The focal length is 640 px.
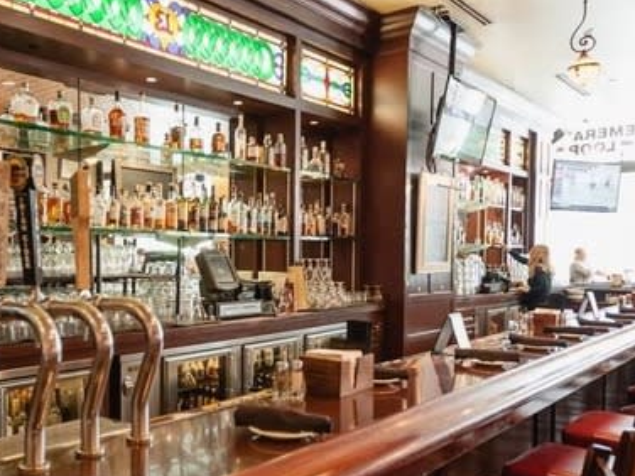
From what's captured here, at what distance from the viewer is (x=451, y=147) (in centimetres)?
574

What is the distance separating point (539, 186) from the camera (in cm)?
911

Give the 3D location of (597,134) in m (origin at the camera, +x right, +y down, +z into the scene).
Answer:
(4.56, -1.74, 11.12)

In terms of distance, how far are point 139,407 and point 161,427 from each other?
0.49 ft

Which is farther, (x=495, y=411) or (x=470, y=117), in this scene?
(x=470, y=117)

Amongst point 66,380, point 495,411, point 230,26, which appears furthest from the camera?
point 230,26

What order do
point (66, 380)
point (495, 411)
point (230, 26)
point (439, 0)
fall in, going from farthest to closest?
point (439, 0), point (230, 26), point (66, 380), point (495, 411)

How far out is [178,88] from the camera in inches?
154

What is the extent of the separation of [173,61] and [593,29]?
12.9 feet

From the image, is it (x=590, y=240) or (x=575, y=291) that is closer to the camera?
(x=575, y=291)

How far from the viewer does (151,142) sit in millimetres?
3706

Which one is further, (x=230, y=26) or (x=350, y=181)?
(x=350, y=181)

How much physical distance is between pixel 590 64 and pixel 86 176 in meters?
3.97

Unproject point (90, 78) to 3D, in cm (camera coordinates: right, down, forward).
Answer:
(-132, -92, 352)

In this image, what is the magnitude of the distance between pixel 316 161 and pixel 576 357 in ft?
9.62

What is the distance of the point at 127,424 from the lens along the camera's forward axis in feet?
4.69

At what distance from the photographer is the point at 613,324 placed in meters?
3.57

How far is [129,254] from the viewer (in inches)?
143

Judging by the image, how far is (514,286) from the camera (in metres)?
7.55

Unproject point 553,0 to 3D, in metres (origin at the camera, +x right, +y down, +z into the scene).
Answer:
(1.75, -1.80, 4.97)

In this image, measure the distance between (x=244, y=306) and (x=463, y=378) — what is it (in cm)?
190

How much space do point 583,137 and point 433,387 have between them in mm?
10216

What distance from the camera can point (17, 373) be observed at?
259cm
